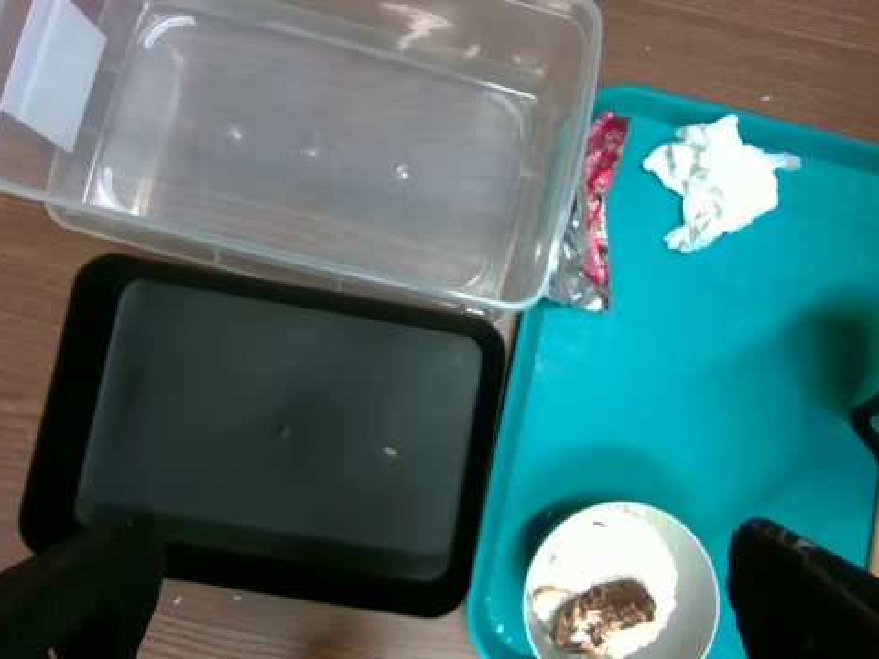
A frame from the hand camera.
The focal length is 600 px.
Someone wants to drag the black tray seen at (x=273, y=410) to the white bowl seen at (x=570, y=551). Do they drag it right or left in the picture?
right
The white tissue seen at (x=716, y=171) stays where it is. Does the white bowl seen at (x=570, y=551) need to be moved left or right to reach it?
right
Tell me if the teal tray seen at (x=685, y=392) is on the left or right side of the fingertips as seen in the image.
right
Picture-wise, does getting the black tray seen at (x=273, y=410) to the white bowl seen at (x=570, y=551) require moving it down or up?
down
